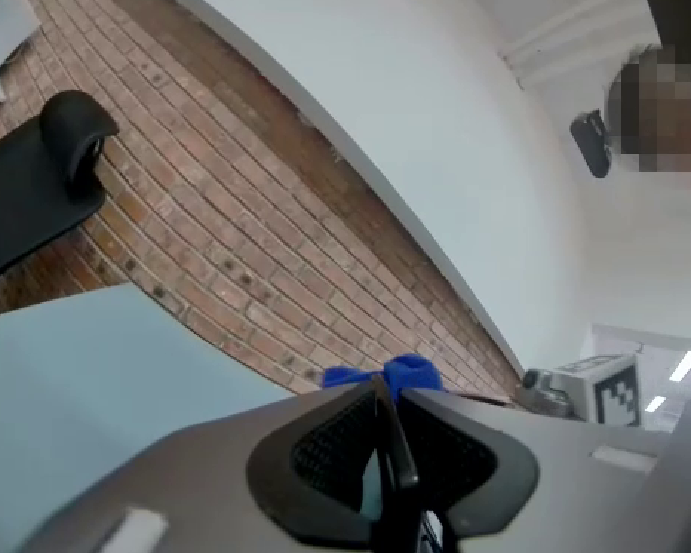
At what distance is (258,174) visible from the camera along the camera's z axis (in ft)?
2.064

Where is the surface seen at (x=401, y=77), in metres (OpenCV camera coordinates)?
(0.164, -0.687, 0.604)

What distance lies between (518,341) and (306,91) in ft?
4.599

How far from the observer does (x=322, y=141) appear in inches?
27.01

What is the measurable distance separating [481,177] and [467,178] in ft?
0.314

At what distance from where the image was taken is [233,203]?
0.612 metres

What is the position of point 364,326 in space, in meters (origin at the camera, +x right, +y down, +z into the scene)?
(0.064, 0.181, 0.790)

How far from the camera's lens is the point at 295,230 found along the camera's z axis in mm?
682

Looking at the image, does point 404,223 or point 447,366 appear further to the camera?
point 447,366

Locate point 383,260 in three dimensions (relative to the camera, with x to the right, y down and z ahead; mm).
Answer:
(135, -60, 800)

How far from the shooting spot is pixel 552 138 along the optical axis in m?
1.066

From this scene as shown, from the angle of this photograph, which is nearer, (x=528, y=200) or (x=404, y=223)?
(x=404, y=223)

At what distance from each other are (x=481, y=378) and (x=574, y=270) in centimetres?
126.6

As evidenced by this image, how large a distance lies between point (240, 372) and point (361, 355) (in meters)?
0.404

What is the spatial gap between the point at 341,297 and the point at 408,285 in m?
0.279

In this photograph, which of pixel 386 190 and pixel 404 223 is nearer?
pixel 386 190

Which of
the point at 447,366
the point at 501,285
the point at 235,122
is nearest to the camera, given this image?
the point at 235,122

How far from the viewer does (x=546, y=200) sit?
3.304 feet

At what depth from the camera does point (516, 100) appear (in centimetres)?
89.0

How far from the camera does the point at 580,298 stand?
1328 mm

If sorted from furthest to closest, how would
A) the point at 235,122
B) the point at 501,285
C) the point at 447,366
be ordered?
the point at 447,366
the point at 501,285
the point at 235,122

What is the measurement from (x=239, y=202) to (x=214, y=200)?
0.234 feet

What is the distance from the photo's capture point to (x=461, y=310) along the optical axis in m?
0.974
